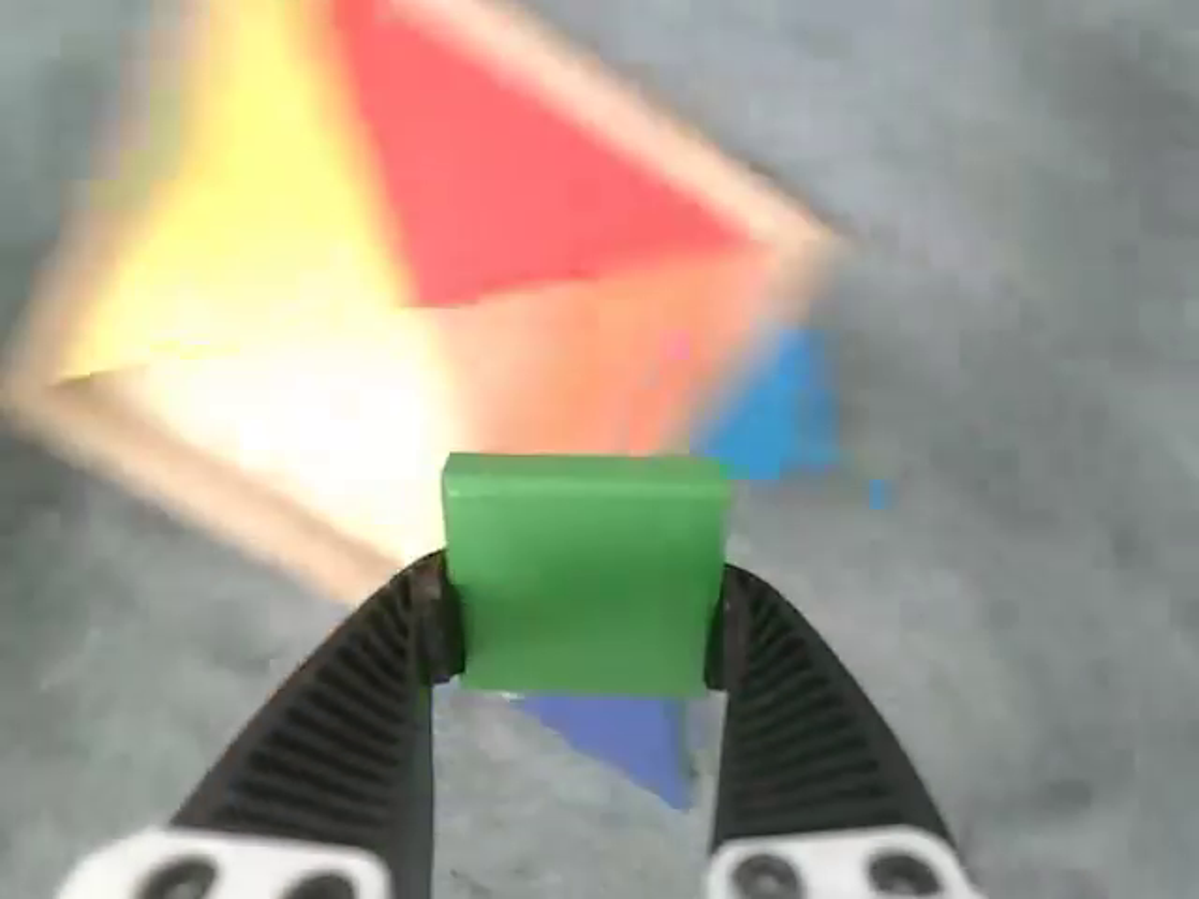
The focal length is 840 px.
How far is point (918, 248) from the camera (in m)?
0.177
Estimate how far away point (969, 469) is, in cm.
18.8
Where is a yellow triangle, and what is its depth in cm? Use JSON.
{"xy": [255, 238], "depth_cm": 16.2}
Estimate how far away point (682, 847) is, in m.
0.207
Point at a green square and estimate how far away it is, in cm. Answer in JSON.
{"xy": [585, 560], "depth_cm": 11.2}
